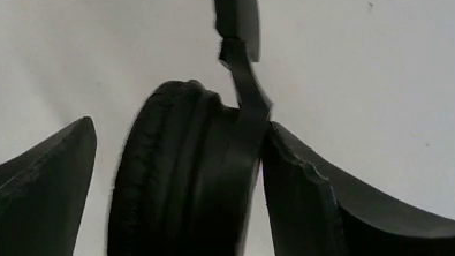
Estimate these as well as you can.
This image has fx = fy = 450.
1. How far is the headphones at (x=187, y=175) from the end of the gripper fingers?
1.3 in
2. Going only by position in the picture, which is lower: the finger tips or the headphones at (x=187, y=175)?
The headphones at (x=187, y=175)
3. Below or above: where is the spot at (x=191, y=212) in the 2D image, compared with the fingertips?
Below
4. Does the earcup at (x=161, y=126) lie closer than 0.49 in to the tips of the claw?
No
